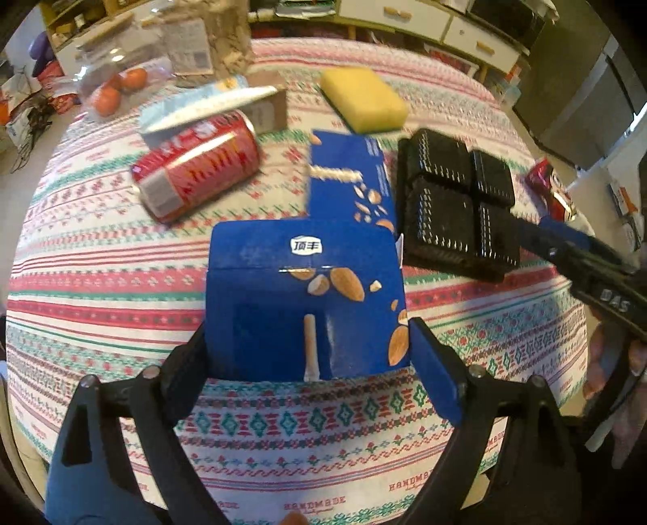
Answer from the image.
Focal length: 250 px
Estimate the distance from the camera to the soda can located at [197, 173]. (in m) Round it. 0.13
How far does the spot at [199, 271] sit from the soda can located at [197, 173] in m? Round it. 0.06
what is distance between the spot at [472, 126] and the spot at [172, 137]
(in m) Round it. 0.34
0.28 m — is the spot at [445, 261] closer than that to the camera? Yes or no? yes
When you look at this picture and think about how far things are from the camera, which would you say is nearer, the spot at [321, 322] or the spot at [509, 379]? spot at [321, 322]
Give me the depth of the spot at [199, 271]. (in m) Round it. 0.15
